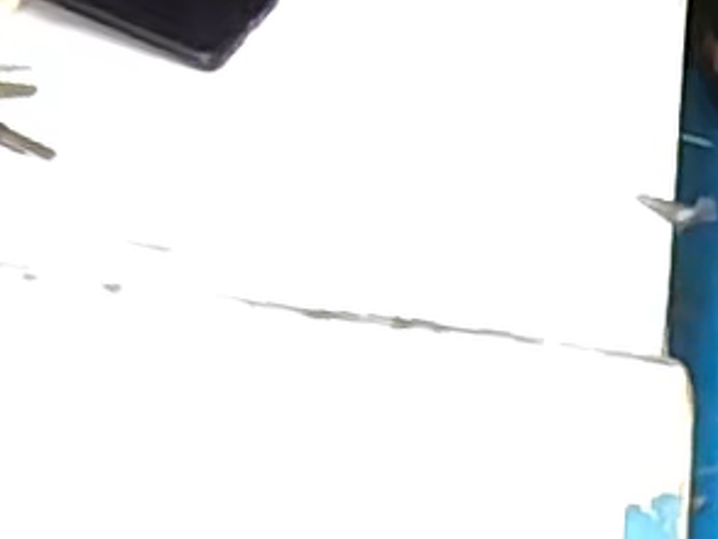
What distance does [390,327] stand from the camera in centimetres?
57.9

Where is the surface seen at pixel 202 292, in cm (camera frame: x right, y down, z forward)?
(-6.5, 0.9, 58.8)

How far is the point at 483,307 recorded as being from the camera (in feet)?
1.912

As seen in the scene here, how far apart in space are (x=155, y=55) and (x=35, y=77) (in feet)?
0.192

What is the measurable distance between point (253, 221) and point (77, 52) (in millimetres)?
155

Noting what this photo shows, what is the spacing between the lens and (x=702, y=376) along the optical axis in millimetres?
1615

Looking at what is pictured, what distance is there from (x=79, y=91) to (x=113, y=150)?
0.147ft

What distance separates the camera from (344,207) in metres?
0.626

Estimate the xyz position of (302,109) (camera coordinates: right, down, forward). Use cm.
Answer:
(-2.7, -7.9, 68.3)

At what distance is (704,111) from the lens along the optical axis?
196.4 centimetres

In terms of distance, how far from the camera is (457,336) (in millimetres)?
576

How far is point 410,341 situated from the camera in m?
0.576

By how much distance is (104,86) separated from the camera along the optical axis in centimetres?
69.5

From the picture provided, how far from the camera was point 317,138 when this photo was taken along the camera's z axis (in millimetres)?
669

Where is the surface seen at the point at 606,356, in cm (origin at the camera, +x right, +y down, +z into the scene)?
(10.2, 3.6, 56.6)
